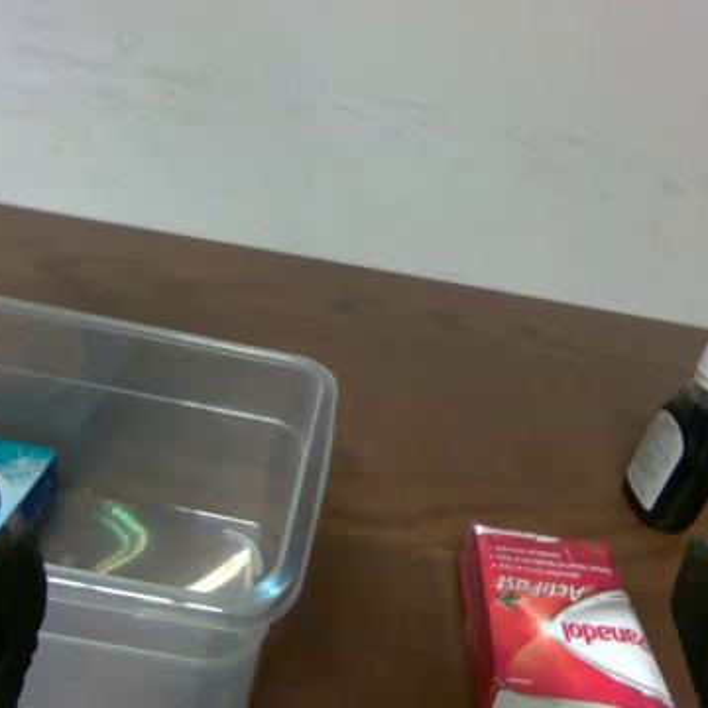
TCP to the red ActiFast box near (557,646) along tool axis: 0.106 m
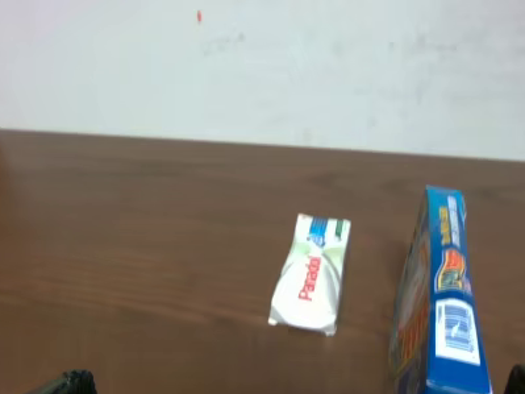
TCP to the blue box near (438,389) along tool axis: 0.053 m
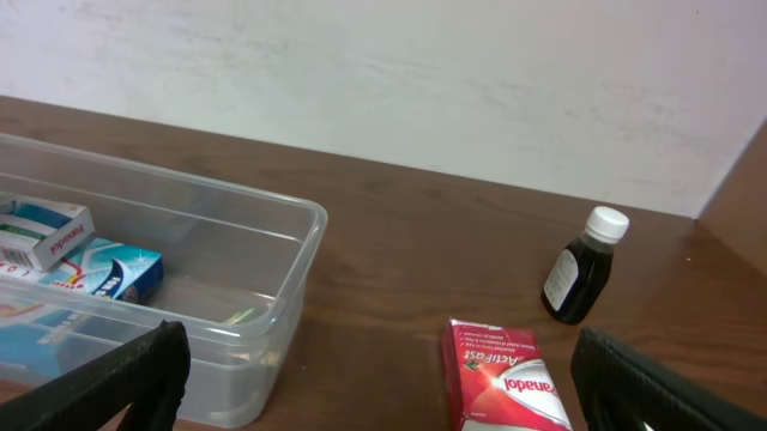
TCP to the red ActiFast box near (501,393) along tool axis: 0.106 m
